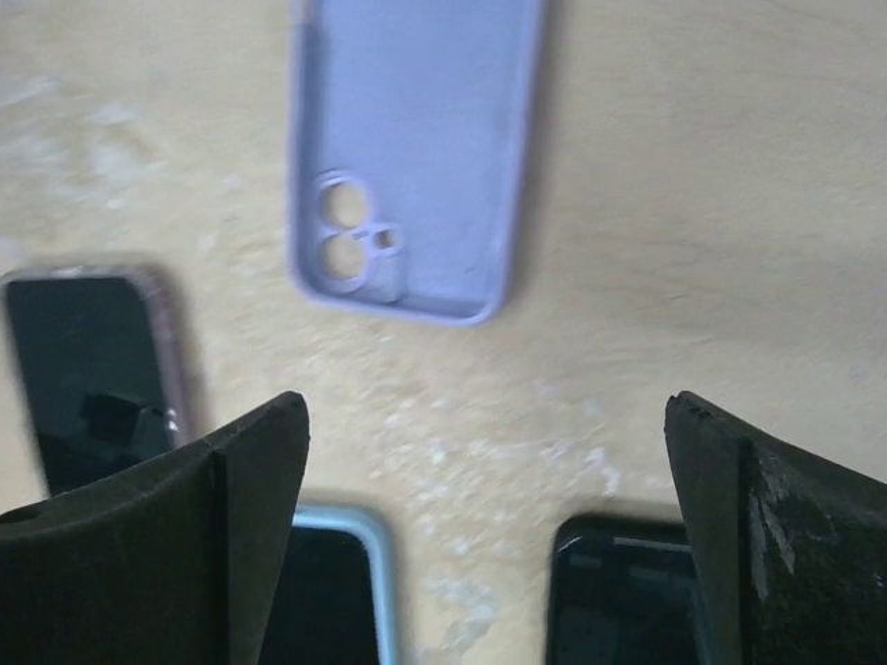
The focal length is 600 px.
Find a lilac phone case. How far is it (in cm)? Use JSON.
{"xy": [415, 68], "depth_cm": 19.0}
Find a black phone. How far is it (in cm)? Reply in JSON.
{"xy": [88, 315], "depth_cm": 22.9}
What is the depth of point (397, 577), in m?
0.24
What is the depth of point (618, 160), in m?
0.19
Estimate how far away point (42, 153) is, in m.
0.23
